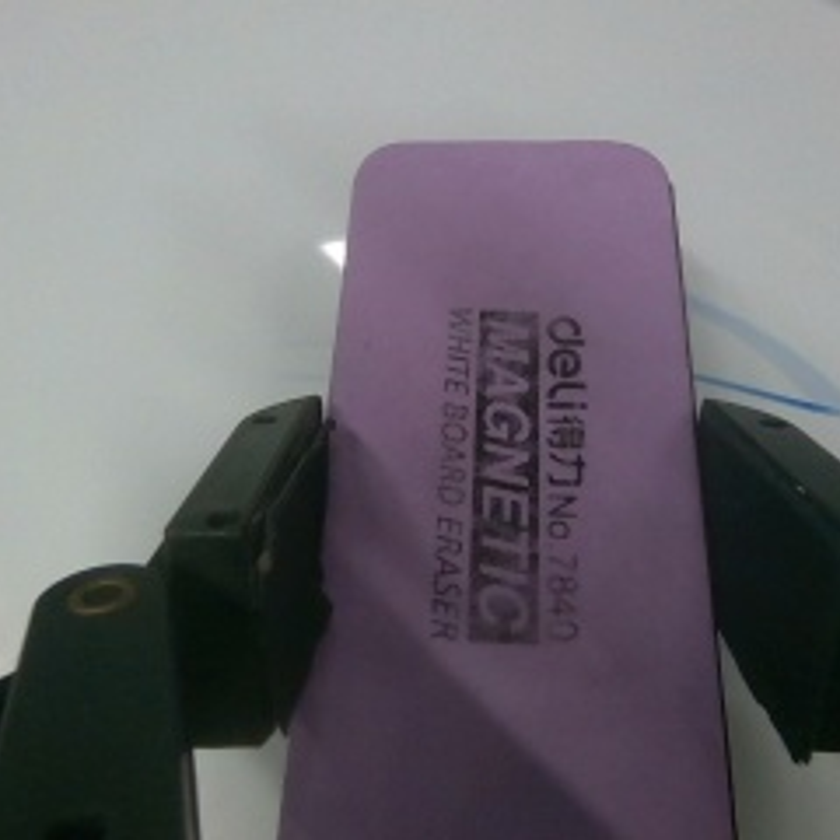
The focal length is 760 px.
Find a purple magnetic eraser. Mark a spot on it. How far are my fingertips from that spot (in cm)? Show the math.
Where the fingertips would meet: at (492, 464), depth ≈ 11.2 cm
Purple magnetic eraser: at (509, 715), depth ≈ 7.7 cm
Ahead = object depth − fingertip depth = 7.7 − 11.2 = -3.5 cm
Right of the fingertips ≈ -0.1 cm
Down from the fingertips ≈ 2.4 cm
Distance = √(ahead² + right² + down²) = √((-3.5)² + (-0.1)² + 2.4²) = 4.2 cm
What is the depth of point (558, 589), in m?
0.081
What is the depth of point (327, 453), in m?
0.087
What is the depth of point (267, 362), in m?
0.140
